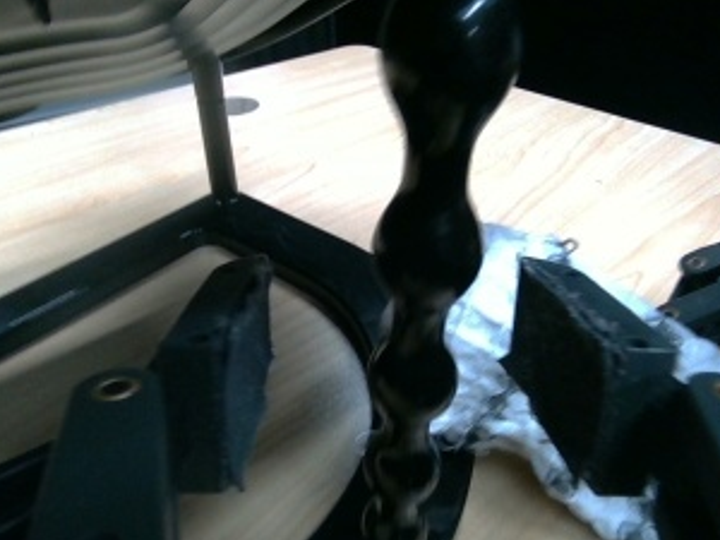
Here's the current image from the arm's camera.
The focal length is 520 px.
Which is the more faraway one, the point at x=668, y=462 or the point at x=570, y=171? point at x=570, y=171
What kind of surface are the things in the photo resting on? A light wood-grain tabletop
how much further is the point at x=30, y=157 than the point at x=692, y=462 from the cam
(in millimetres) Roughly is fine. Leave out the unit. 333
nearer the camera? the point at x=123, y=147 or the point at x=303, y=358 point at x=303, y=358
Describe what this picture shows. A robot gripper's dark padded fingers are on either side of a shiny black post with rounded bulges, with a black frame and a crumpled whitish cloth or plastic on a light wooden table behind it.
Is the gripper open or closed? Open
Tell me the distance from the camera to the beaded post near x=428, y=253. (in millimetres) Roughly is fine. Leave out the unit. 71
